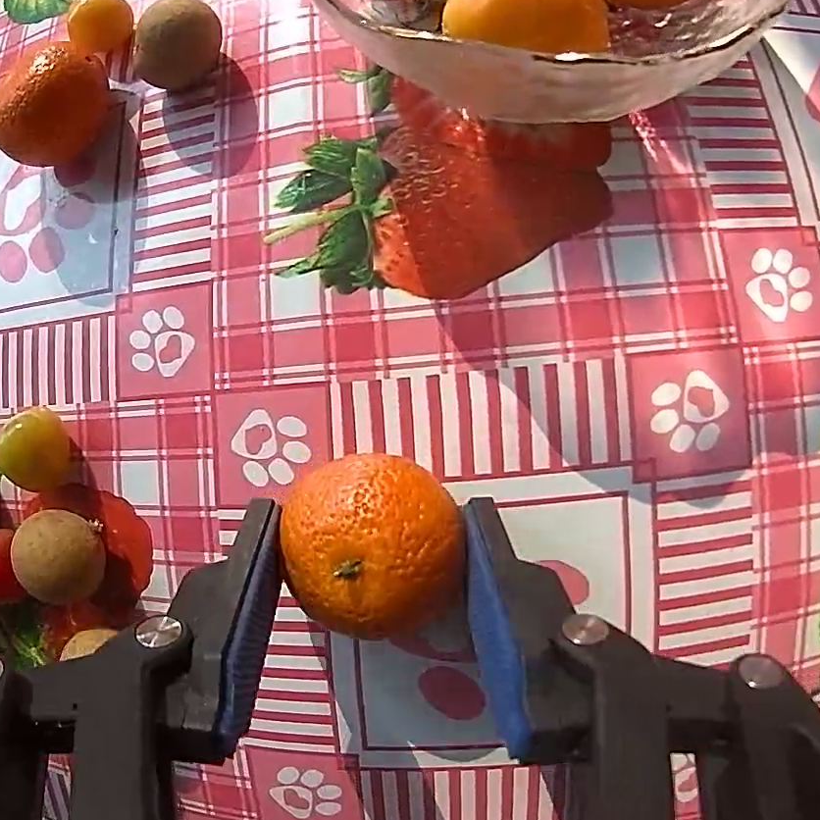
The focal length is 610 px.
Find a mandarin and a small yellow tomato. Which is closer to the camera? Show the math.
Mandarin: at (372, 540), depth ≈ 10.0 cm
Small yellow tomato: at (99, 23), depth ≈ 14.8 cm
Depths: 10.0 < 14.8
Closer: mandarin
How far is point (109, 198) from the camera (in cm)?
15.6
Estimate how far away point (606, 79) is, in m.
0.090
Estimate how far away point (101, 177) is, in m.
0.158
